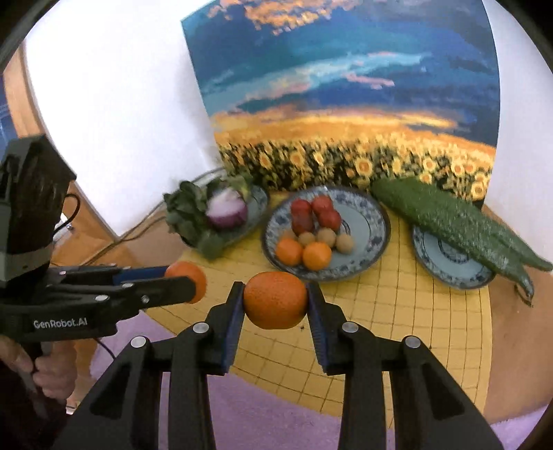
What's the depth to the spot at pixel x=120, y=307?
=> 8.6cm
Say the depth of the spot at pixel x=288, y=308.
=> 9.8cm
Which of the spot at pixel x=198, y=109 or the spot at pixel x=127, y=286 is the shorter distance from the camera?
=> the spot at pixel x=127, y=286
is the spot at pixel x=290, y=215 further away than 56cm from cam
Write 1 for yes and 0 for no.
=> 0
